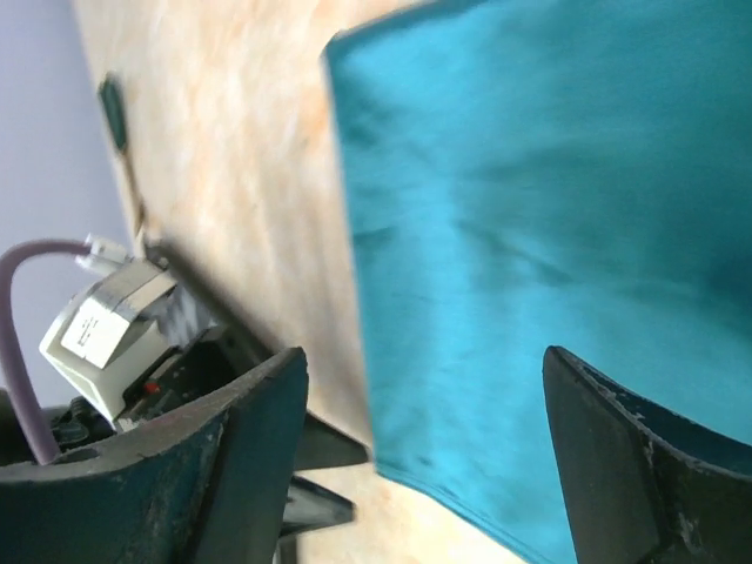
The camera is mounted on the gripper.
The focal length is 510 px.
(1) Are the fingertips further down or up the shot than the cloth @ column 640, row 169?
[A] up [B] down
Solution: [B] down
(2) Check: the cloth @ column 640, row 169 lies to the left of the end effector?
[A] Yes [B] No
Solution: [B] No
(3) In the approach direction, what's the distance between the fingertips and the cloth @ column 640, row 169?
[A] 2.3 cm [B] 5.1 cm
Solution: [B] 5.1 cm
